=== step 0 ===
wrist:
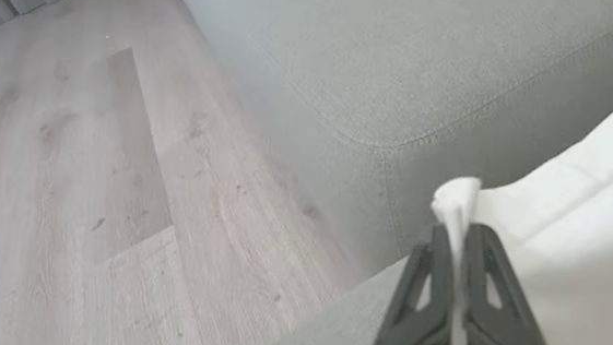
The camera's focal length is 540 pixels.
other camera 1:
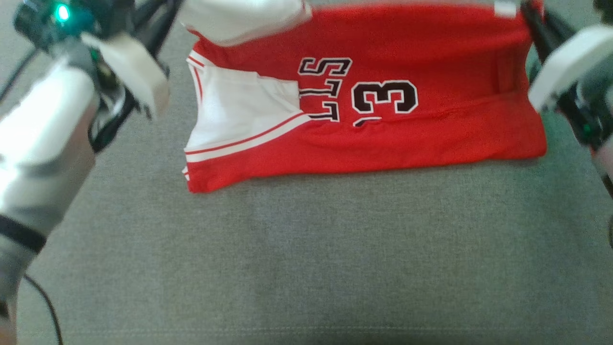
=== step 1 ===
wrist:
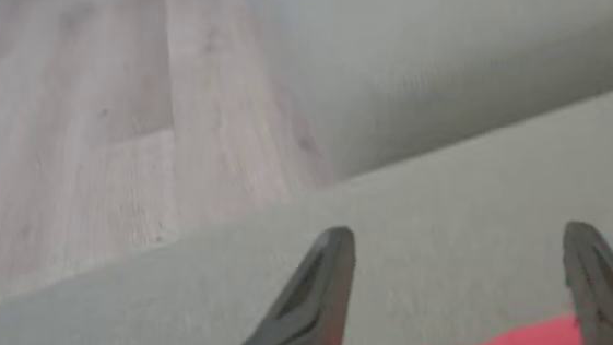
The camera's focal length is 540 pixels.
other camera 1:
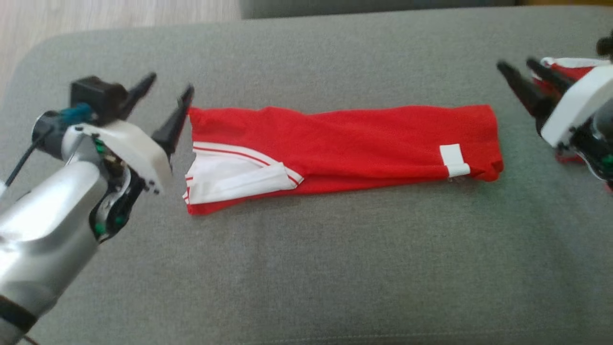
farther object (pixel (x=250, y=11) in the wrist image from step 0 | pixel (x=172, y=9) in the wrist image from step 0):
pixel (x=172, y=9) in the wrist image from step 0
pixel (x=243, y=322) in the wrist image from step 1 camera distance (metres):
0.31
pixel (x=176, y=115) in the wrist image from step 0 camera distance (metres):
1.58
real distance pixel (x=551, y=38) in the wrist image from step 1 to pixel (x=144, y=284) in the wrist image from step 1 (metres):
0.46
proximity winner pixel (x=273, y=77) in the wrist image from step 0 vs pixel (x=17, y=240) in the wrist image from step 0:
pixel (x=273, y=77) in the wrist image from step 0
